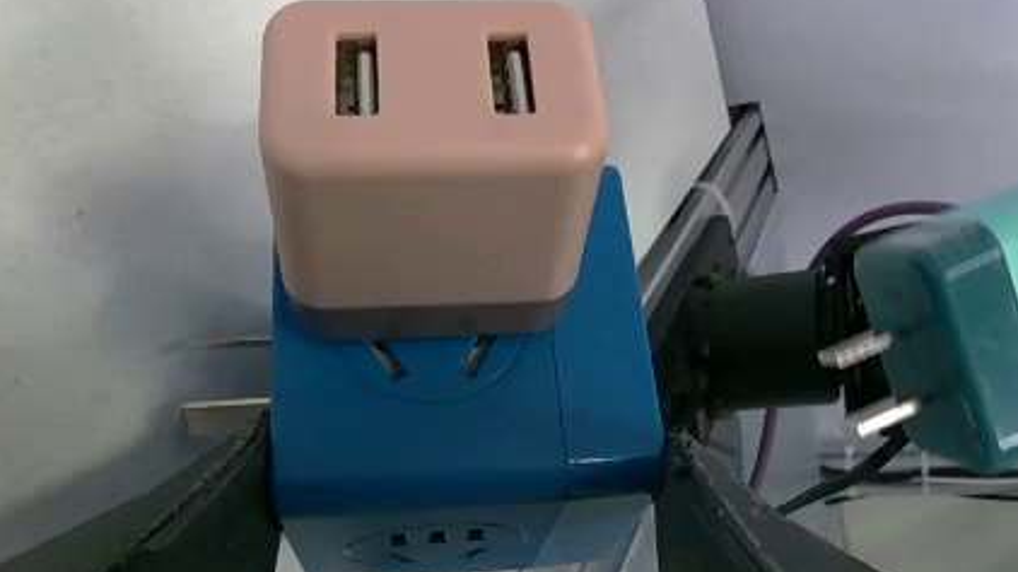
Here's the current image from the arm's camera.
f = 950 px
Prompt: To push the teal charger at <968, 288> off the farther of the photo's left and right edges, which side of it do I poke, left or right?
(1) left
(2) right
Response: 2

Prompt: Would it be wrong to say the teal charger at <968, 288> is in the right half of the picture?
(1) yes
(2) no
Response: 2

